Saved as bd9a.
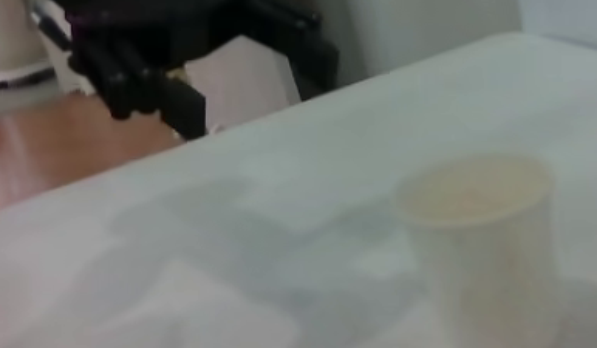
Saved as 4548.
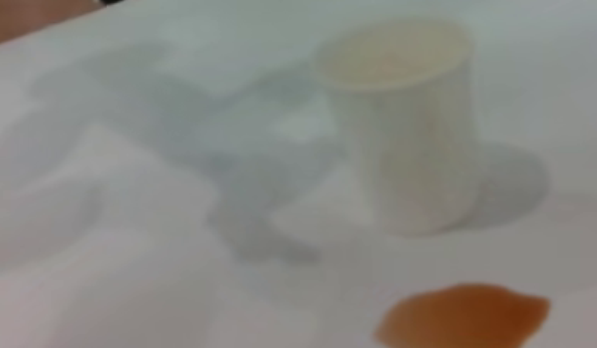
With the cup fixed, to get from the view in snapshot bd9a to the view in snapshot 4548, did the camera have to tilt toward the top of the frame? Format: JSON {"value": "no"}
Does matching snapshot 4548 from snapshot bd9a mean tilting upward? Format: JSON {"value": "no"}
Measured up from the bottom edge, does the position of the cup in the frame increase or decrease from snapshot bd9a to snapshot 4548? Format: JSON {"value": "increase"}
